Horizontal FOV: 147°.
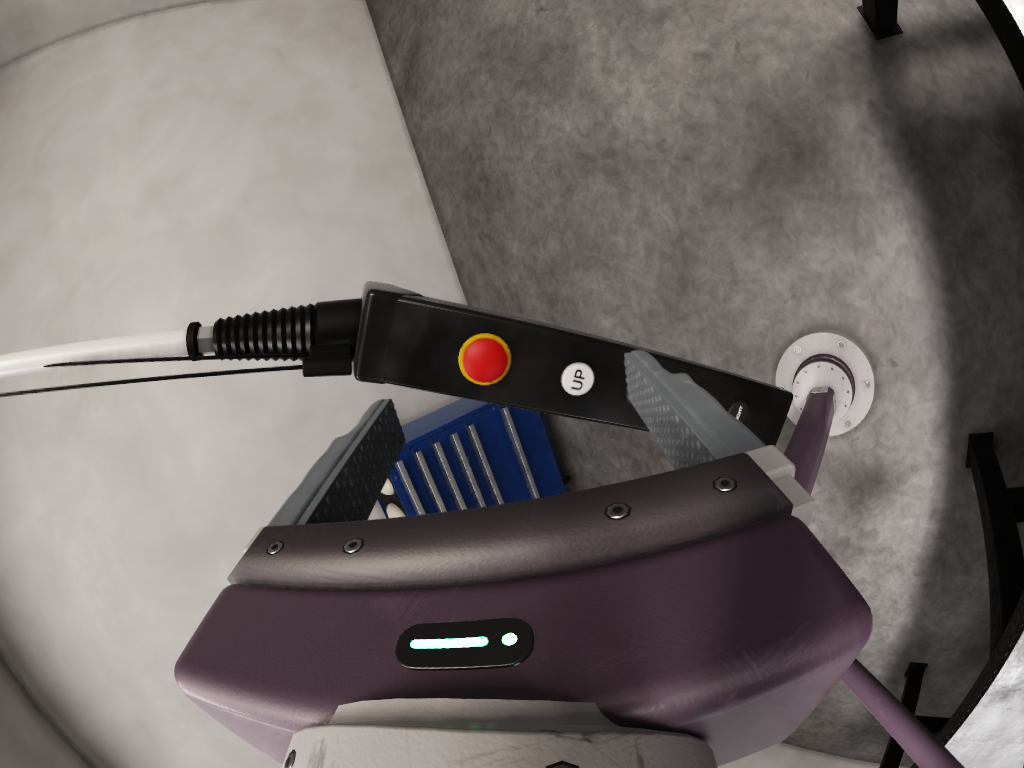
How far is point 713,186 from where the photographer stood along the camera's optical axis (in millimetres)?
1111

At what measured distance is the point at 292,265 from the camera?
1.799 meters

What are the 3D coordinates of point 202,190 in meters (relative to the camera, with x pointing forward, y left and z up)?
(1.480, 1.624, 1.016)

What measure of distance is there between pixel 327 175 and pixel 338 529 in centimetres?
243.8

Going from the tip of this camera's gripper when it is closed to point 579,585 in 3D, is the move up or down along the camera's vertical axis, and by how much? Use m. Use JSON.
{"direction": "down", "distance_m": 0.021}

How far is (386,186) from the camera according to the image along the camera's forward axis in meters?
2.137

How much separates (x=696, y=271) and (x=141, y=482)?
2.541 m

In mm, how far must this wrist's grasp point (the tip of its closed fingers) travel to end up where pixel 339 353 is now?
166

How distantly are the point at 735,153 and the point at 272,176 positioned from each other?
7.215 feet

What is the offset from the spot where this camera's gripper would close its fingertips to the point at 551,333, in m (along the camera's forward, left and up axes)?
(0.103, -0.030, 0.044)

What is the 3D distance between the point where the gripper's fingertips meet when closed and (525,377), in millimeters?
111

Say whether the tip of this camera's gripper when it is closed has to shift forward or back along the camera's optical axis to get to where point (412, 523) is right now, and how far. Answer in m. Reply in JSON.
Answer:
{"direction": "back", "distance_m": 0.112}

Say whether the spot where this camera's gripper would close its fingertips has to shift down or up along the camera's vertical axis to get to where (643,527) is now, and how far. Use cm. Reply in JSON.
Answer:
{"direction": "down", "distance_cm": 1.6}

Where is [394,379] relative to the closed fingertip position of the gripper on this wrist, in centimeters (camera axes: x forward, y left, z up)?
(9.8, 8.5, 1.0)

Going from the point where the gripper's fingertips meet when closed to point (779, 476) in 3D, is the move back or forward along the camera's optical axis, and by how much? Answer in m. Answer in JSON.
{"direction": "back", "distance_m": 0.110}

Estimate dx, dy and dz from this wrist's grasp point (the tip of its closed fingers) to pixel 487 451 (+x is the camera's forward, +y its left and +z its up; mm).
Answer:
(1668, 114, -309)

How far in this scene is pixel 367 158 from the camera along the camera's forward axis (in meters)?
2.065

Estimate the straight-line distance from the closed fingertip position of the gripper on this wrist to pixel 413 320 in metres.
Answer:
0.123

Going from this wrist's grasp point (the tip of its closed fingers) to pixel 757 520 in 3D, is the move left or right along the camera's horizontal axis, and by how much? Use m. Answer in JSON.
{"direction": "right", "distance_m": 0.041}

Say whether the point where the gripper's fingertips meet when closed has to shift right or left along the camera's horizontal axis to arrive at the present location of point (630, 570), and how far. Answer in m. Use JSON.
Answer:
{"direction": "right", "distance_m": 0.018}
